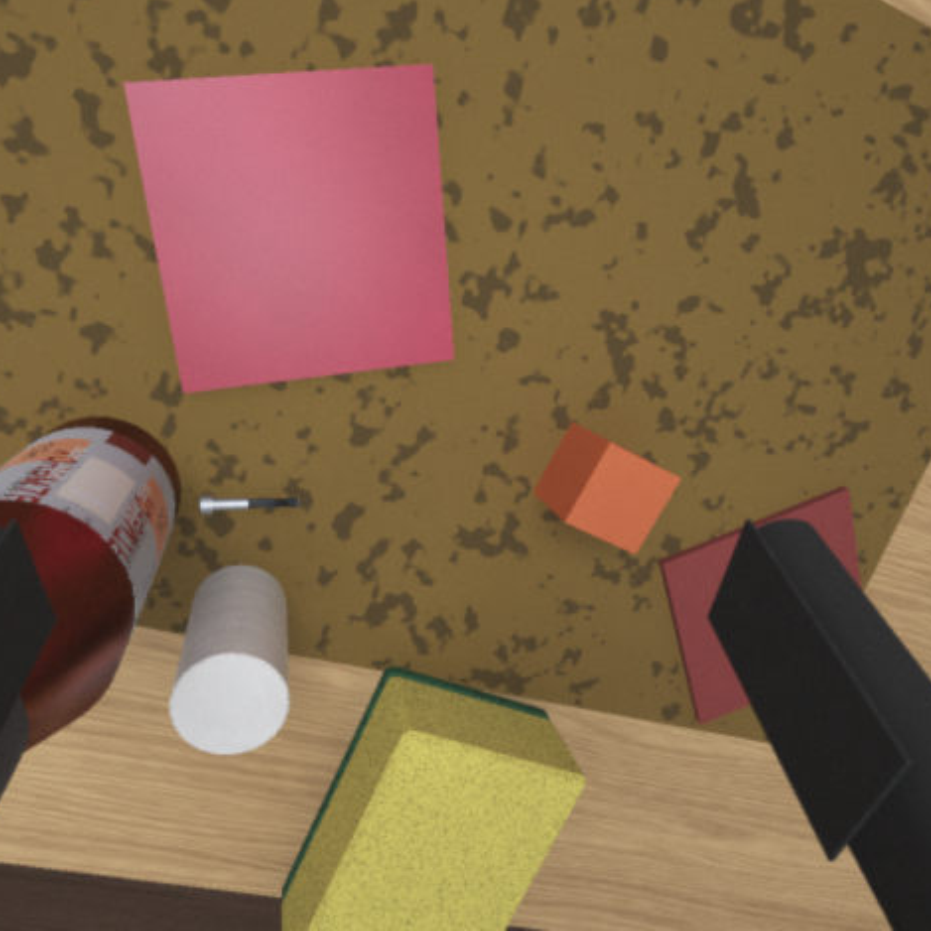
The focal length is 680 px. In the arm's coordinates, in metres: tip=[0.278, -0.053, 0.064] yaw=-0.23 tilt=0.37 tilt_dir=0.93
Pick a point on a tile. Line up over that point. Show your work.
Tile: at (296, 221)
Where the gripper would land: (323, 394)
Error right in the image ~ -0.007 m
Error up in the image ~ 0.054 m
Image right, in the arm's axes = (cos(yaw), sin(yaw)) = (cos(-0.23), sin(-0.23)) = (0.974, -0.228)
Image up, in the arm's axes = (-sin(yaw), cos(yaw)) = (0.228, 0.974)
Move = error right * image right + error up * image up = -0.007 * (0.974, -0.228) + 0.054 * (0.228, 0.974) = (0.005, 0.054) m
New position = tip + move = (0.278, -0.053) + (0.005, 0.054) = (0.283, 0.001) m
Length of the move = sqrt(0.005**2 + 0.054**2) = 0.054 m
Lined up before the move (within 0.02 m)? 0.054 >= 0.02, so no
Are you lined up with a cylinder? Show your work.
Cylinder: at (233, 664)
Where the gripper would land: (323, 394)
Error right in the image ~ -0.029 m
Error up in the image ~ -0.061 m
Image right, in the arm's axes = (cos(yaw), sin(yaw)) = (cos(-0.23), sin(-0.23)) = (0.974, -0.228)
Image up, in the arm's axes = (-sin(yaw), cos(yaw)) = (0.228, 0.974)
Move = error right * image right + error up * image up = -0.029 * (0.974, -0.228) + (-0.061) * (0.228, 0.974) = (-0.042, -0.053) m
New position = tip + move = (0.278, -0.053) + (-0.042, -0.053) = (0.236, -0.106) m
Length of the move = sqrt((-0.042)**2 + (-0.053)**2) = 0.068 m
Lined up (within 0.02 m)? 0.068 >= 0.02, so no
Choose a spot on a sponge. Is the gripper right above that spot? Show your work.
Sponge: at (433, 812)
Where the gripper would land: (323, 394)
Error right in the image ~ 0.031 m
Error up in the image ~ -0.133 m
Image right, in the arm's axes = (cos(yaw), sin(yaw)) = (cos(-0.23), sin(-0.23)) = (0.974, -0.228)
Image up, in the arm's axes = (-sin(yaw), cos(yaw)) = (0.228, 0.974)
Move = error right * image right + error up * image up = 0.031 * (0.974, -0.228) + (-0.133) * (0.228, 0.974) = (0.000, -0.137) m
New position = tip + move = (0.278, -0.053) + (0.000, -0.137) = (0.278, -0.190) m
Length of the move = sqrt(0.000**2 + (-0.137)**2) = 0.137 m
Lined up (within 0.02 m)? 0.137 >= 0.02, so no
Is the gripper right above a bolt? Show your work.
Bolt: at (243, 503)
Where the gripper would land: (323, 394)
Error right in the image ~ -0.027 m
Error up in the image ~ -0.034 m
Image right, in the arm's axes = (cos(yaw), sin(yaw)) = (cos(-0.23), sin(-0.23)) = (0.974, -0.228)
Image up, in the arm's axes = (-sin(yaw), cos(yaw)) = (0.228, 0.974)
Move = error right * image right + error up * image up = -0.027 * (0.974, -0.228) + (-0.034) * (0.228, 0.974) = (-0.034, -0.027) m
New position = tip + move = (0.278, -0.053) + (-0.034, -0.027) = (0.244, -0.080) m
Length of the move = sqrt((-0.034)**2 + (-0.027)**2) = 0.043 m
Lined up (within 0.02 m)? 0.043 >= 0.02, so no
